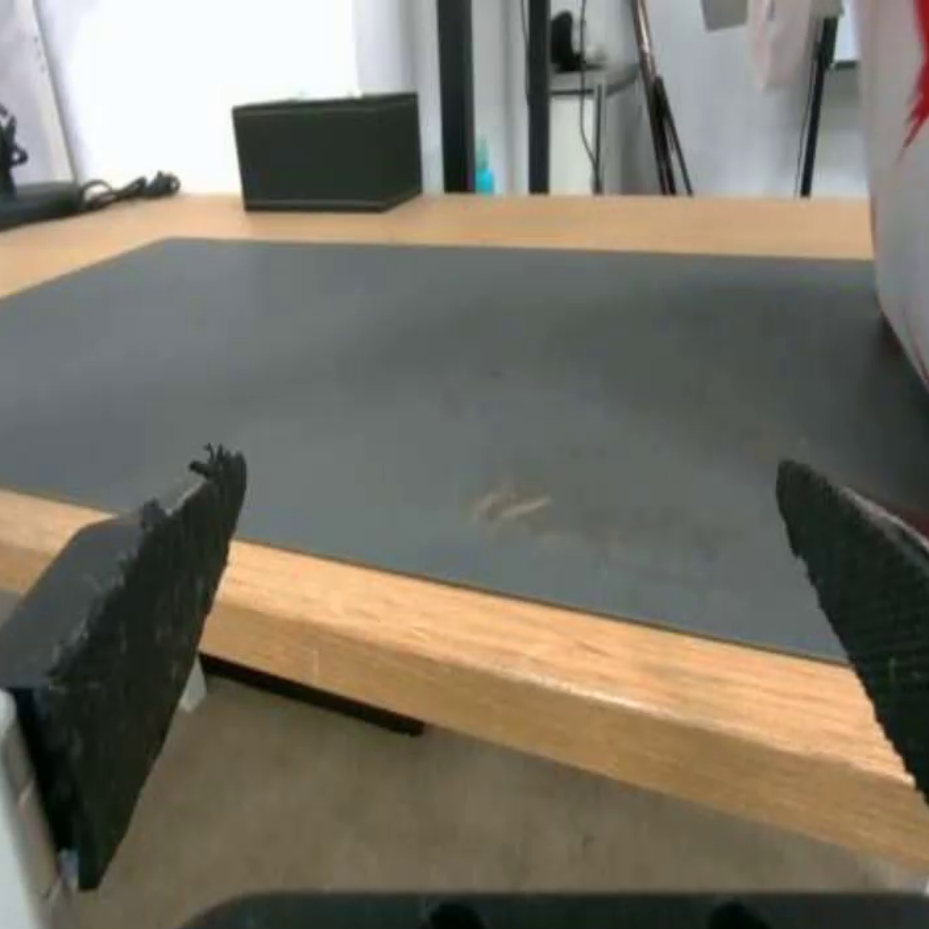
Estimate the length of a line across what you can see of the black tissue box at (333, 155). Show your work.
True span ≈ 22.4 cm
Edge pixels: (239, 162), (419, 150)
Span in pixels = √((419 − 239)² + (162 − 150)²) = 180 px
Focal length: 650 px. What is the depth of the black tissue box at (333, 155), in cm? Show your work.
Distance = focal length × true span ÷ span in pixels = 650 × 22.4 ÷ 180 = 80.9 cm
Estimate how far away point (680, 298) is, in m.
0.45
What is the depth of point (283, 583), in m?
0.24
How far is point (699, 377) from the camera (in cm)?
34.8
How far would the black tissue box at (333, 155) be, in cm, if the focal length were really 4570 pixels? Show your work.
Distance = focal length × true span ÷ span in pixels = 4570 × 22.4 ÷ 180 = 568.7 cm
